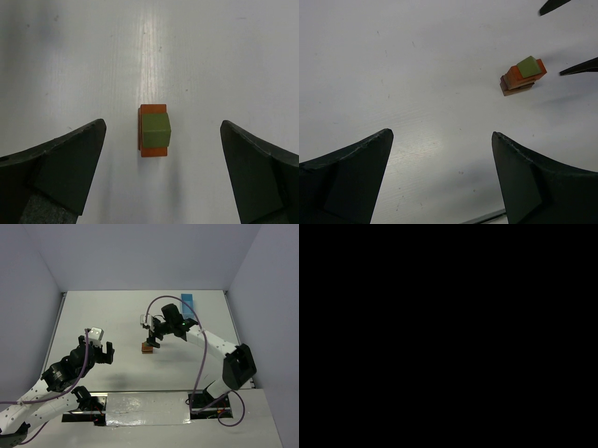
**how far forward must the claw go to be level with the wood block tower at (154, 136)**
roughly 27 mm

**Is my end effector aligned on the wood block tower at (154, 136) inside 40 mm?**
no

